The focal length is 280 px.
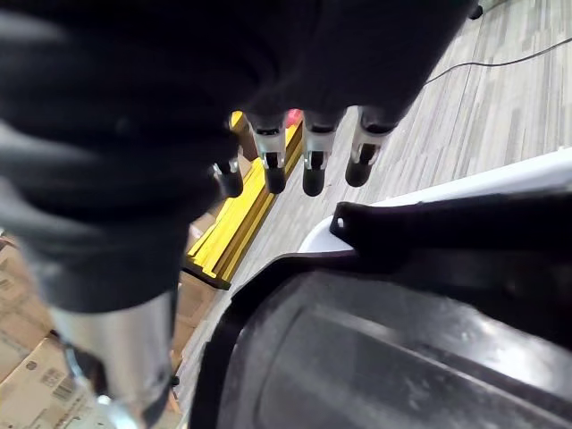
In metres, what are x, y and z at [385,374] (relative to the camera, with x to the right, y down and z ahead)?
(0.039, 0.050, 0.096)

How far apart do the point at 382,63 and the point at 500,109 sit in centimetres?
103.8

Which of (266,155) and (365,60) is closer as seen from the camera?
(365,60)

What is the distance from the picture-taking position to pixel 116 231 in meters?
0.06

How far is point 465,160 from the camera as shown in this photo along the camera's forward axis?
2.731ft

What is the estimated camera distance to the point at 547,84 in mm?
752

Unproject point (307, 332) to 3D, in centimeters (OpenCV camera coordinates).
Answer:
(2.6, 7.8, 21.2)

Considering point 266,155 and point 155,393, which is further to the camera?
point 266,155

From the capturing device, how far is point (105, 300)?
6.9 cm

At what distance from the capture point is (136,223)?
63 millimetres

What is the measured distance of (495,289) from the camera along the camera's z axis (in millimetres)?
86

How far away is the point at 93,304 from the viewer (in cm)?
6.8

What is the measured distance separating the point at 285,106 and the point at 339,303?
8.4cm

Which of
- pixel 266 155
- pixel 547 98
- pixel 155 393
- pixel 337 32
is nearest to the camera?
pixel 337 32

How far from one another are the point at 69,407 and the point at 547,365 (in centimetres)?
140.2

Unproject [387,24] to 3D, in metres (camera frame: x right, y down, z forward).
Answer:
(0.025, -0.044, 0.061)

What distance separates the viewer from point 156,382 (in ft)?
0.36

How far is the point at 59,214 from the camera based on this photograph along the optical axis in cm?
5.8

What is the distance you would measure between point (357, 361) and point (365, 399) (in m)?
0.01

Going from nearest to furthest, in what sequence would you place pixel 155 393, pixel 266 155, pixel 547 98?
pixel 155 393, pixel 266 155, pixel 547 98

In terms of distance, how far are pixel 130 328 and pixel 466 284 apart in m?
0.10

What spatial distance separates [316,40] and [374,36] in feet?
0.04

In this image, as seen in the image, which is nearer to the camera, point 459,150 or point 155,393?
point 155,393
